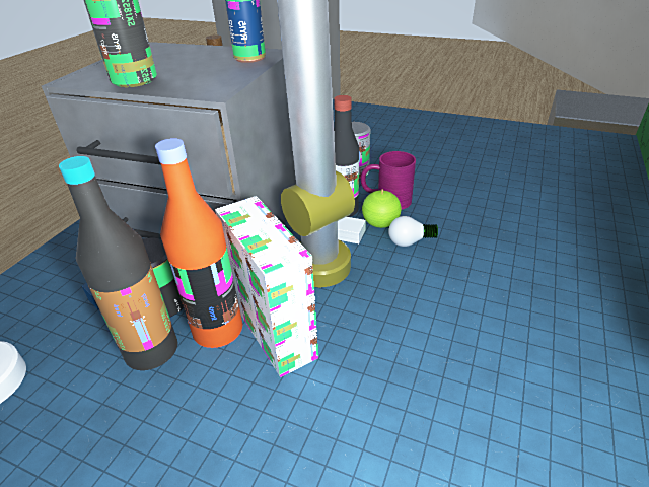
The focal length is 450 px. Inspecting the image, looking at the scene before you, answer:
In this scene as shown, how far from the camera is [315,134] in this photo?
0.61 metres

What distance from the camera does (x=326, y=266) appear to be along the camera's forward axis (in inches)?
29.07

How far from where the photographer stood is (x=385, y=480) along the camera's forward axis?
0.50 metres

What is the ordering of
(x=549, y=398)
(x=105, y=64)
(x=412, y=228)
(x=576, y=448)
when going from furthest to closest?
(x=412, y=228), (x=105, y=64), (x=549, y=398), (x=576, y=448)

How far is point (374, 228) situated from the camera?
87.4 cm

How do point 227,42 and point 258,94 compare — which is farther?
point 227,42

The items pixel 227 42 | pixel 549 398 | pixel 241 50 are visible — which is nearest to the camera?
pixel 549 398

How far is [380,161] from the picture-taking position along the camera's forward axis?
88.5cm

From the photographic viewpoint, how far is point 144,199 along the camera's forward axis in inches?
29.43

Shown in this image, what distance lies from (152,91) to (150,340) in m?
0.35

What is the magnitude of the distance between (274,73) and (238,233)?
12.58 inches

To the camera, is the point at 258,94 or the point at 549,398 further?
the point at 258,94

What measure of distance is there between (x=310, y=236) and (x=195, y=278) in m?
0.20

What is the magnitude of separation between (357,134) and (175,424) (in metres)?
0.65

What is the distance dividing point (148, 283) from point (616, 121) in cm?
193.9

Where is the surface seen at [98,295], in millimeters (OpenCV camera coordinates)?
(-271, 63, 545)

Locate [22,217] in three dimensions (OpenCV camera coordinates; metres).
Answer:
(-1.509, -0.129, 2.273)

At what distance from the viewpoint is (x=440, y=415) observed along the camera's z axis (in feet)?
1.84

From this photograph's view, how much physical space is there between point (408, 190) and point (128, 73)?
53.0 centimetres

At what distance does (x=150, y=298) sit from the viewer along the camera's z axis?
57.7cm

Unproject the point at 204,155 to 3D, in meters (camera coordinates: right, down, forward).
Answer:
(-0.173, -0.126, 0.655)

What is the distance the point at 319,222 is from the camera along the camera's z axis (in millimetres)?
672
